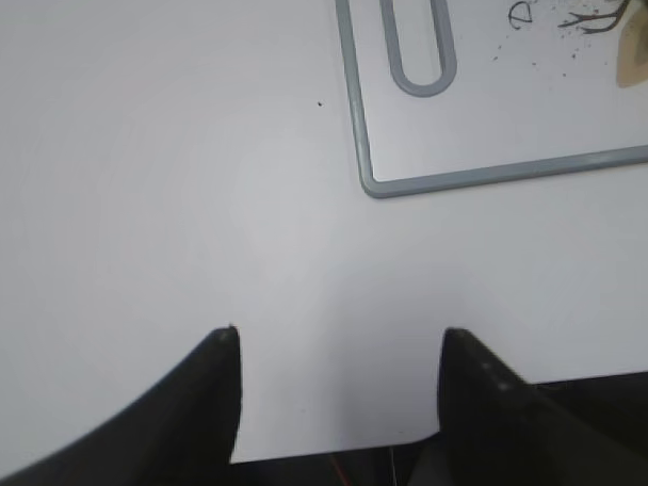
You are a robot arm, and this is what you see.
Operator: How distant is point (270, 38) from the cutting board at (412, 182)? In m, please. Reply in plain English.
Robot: Around 0.132 metres, point to point.
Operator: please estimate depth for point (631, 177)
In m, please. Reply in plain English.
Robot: 0.307 metres.
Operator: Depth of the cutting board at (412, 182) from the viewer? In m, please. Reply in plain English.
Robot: The cutting board at (412, 182) sits about 0.314 metres away.
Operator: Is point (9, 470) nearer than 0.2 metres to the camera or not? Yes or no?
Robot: No
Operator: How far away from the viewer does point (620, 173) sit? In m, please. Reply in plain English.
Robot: 0.308 metres, roughly.
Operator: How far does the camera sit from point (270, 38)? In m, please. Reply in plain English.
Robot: Roughly 0.336 metres from the viewpoint.
